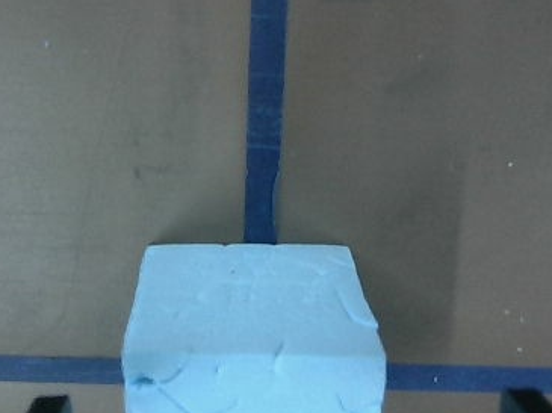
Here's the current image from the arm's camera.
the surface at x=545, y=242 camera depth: 22 cm
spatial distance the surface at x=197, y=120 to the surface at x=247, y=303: 5 cm
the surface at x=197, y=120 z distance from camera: 20 cm
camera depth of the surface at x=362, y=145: 20 cm
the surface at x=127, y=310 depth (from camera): 22 cm
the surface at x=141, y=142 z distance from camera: 20 cm
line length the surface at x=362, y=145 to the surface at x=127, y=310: 9 cm
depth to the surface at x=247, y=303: 18 cm
